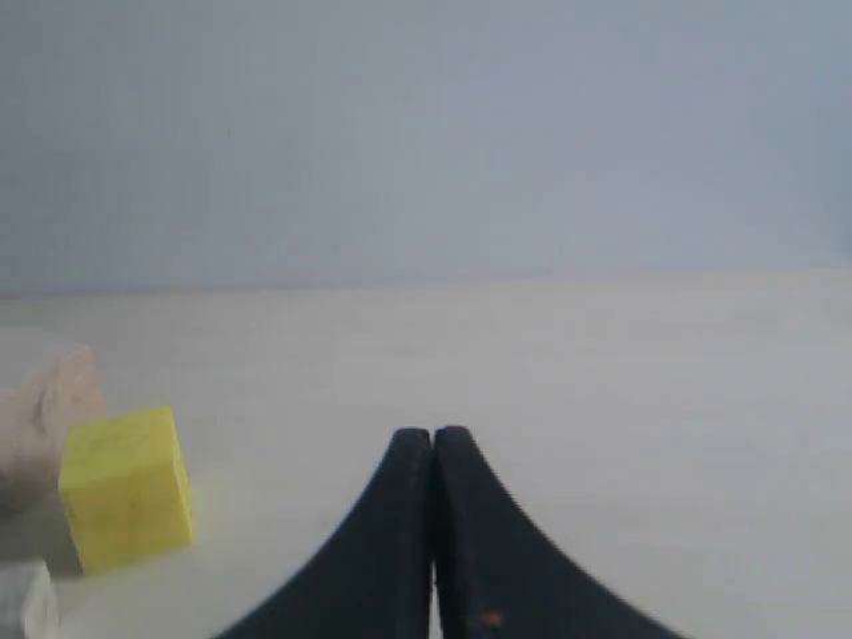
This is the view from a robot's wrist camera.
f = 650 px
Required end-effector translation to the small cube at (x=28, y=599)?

left by 19.0 cm; down by 17.6 cm; forward by 14.8 cm

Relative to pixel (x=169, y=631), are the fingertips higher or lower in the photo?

higher

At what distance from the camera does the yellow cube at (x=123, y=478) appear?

36.4 cm

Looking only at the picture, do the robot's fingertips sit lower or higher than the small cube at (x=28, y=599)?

higher

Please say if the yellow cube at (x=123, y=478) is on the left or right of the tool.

left

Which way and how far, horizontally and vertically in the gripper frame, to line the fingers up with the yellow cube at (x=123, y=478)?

left by 16.4 cm; down by 14.9 cm

